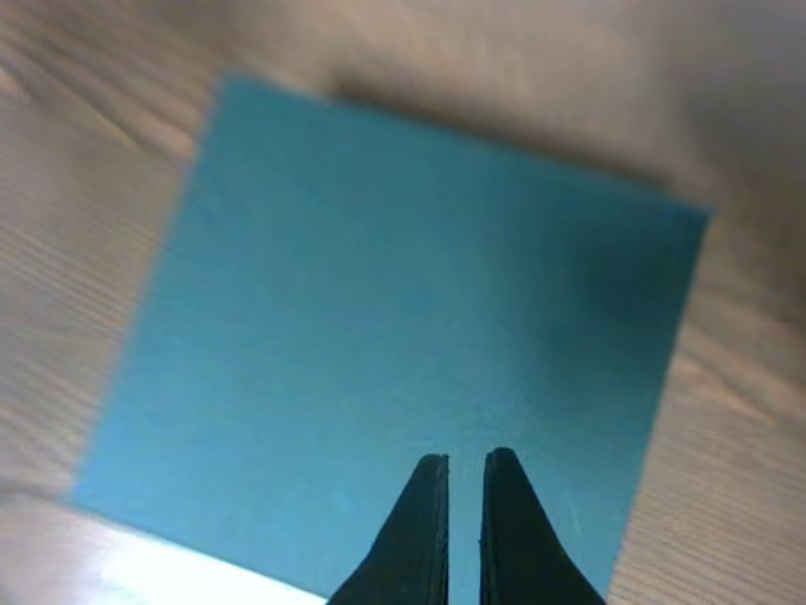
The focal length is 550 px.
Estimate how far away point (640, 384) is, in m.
0.201
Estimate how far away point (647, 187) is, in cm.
29.3
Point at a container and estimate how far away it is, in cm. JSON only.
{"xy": [415, 303], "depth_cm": 20.7}
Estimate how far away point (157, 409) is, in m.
0.207
